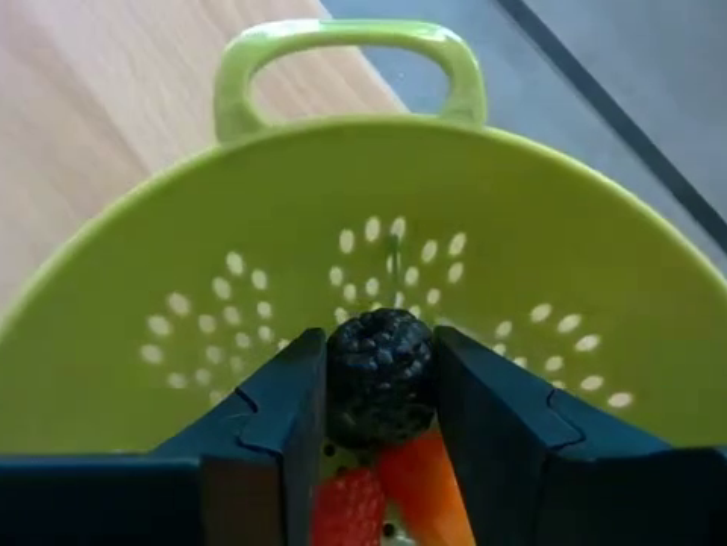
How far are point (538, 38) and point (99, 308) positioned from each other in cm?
159.0

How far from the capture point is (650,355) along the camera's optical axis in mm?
114

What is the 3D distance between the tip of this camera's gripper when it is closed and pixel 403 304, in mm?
31

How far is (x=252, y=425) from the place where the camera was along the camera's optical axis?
2.53 inches

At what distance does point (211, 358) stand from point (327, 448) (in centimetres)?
3.7

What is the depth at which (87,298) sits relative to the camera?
8.5cm

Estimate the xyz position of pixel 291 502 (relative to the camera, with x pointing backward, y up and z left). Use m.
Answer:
(-0.064, -0.030, 0.009)

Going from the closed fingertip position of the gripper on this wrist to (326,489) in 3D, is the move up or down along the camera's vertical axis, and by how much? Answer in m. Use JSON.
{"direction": "down", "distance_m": 0.033}

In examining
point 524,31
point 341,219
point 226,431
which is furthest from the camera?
point 524,31

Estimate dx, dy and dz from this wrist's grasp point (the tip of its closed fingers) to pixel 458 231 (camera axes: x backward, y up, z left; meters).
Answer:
(-0.012, 0.029, -0.017)

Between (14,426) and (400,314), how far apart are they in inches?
2.95

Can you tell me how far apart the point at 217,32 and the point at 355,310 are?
0.12m

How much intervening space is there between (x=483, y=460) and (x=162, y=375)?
0.07m

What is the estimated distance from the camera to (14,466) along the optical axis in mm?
34

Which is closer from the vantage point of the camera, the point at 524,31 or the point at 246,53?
the point at 246,53

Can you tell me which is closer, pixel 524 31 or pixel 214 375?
pixel 214 375

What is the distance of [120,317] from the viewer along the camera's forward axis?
3.71 inches

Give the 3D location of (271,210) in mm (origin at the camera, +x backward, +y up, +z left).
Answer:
(-106, 13, 20)

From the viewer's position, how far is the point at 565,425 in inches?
2.63

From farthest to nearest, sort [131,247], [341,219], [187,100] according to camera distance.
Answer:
[187,100] > [341,219] > [131,247]

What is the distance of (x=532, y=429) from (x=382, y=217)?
6.6 cm

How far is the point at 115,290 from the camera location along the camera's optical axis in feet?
0.29

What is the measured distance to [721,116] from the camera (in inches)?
57.36

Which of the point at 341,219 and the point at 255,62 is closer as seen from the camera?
the point at 255,62

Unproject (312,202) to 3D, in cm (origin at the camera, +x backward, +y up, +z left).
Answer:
(-10.9, 1.6, 1.1)

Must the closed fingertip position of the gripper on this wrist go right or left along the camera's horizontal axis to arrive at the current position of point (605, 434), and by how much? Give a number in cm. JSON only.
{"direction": "right", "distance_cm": 2.5}

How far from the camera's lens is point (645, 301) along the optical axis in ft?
0.36
